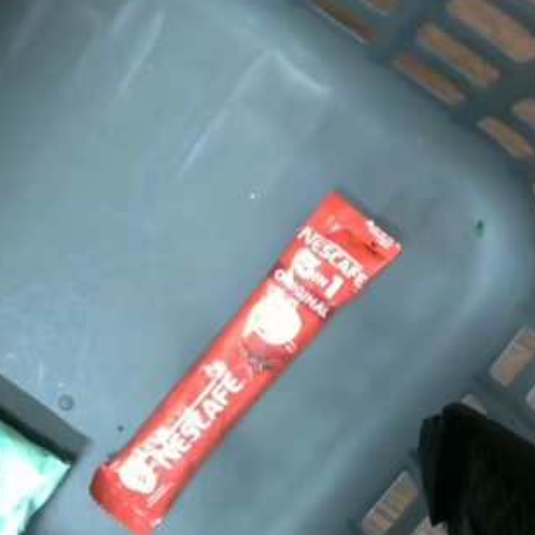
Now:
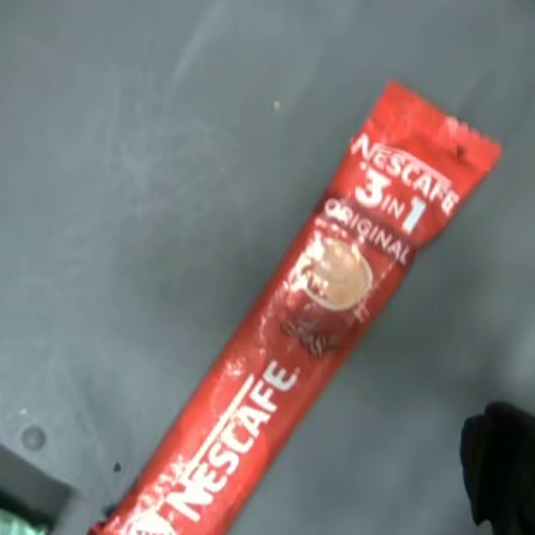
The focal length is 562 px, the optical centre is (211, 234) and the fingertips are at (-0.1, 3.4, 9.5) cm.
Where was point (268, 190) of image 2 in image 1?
[239, 255]
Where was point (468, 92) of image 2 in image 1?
[387, 199]
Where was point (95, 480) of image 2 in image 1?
[105, 435]
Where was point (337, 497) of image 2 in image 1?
[262, 468]
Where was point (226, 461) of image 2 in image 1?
[192, 433]
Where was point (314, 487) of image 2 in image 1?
[249, 457]
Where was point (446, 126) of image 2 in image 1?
[365, 227]
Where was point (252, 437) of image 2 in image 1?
[210, 420]
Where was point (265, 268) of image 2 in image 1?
[231, 308]
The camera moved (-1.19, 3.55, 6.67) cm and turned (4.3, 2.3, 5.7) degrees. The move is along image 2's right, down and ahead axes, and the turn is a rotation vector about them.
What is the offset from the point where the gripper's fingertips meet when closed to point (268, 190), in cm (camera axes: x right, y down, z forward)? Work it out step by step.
Same point in image 1: (239, 255)
Lens distortion: small
With the camera's turn undone = (239, 255) rotated by (-4.3, -2.3, -5.7) degrees = (221, 296)
Parallax in y = 296 - 190 = 106 px
Pixels from centre = 296 - 234 = 62 px
Depth = (focal length × move down - pixels from centre × move ahead) / parallax = (562 × 3.55 - 62 × 6.67) / 106 = (1995.1 - 413.54) / 106 = 1581.56 / 106 = 14.9 cm
Right of the camera = (x - centre x) × depth / focal length = (268 - 211) × 14.9 / 562 = 1.5 cm
Down from the camera = (y - centre y) × depth / focal length = (190 - 234) × 14.9 / 562 = -1.2 cm
From the fingertips = (right, down, depth) - fingertips = (1.5, -1.2, 14.9) - (-0.1, 3.4, 9.5) = (1.6, -4.6, 5.4) cm
Between the fingers? no
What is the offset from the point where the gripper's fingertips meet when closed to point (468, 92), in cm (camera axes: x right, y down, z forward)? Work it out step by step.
Same point in image 1: (387, 199)
Lens distortion: small
With the camera's turn undone = (387, 199) rotated by (-4.3, -2.3, -5.7) degrees = (360, 225)
Parallax in y = 225 - 92 = 133 px
Pixels from centre = 225 - 234 = -9 px
Depth = (focal length × move down - pixels from centre × move ahead) / parallax = (562 × 3.55 - (-9) × 6.67) / 133 = (1995.1 - (-60.03)) / 133 = 2055.13 / 133 = 15.5 cm
Right of the camera = (x - centre x) × depth / focal length = (468 - 211) × 15.5 / 562 = 7.1 cm
Down from the camera = (y - centre y) × depth / focal length = (92 - 234) × 15.5 / 562 = -3.9 cm
From the fingertips = (right, down, depth) - fingertips = (7.1, -3.9, 15.5) - (-0.1, 3.4, 9.5) = (7.2, -7.3, 6.0) cm
Between the fingers? no
